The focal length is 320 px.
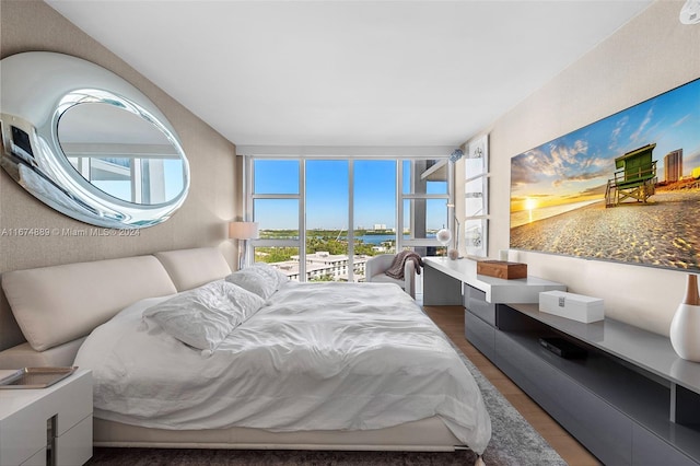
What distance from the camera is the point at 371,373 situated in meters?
1.58

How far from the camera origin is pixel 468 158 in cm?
463

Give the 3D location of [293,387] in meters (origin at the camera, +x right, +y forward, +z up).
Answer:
(-0.28, 1.58, -0.76)

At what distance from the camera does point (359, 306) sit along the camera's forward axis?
246 centimetres

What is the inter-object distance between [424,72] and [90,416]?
311cm

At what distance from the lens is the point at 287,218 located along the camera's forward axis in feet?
17.5

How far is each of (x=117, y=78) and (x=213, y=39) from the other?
0.81 metres

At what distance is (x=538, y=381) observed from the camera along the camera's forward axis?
208 cm

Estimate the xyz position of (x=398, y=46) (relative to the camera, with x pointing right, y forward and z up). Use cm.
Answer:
(35, 231, 134)

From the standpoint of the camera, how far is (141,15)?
1999 millimetres

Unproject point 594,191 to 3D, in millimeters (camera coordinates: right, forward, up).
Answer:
(1678, 2205, 282)

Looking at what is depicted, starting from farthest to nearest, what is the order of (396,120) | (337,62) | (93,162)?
(396,120)
(337,62)
(93,162)

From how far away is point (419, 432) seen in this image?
5.09 feet

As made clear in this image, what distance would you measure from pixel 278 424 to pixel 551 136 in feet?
9.77

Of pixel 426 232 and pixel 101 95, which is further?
pixel 426 232

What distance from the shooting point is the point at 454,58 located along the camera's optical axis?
97.0 inches

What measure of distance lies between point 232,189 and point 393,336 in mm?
3891

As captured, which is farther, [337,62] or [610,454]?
[337,62]

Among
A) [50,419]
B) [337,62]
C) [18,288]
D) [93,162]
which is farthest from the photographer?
[337,62]

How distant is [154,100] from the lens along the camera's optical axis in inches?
115

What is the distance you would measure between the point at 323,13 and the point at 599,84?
195 centimetres

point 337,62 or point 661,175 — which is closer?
point 661,175

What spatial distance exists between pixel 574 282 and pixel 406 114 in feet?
7.80
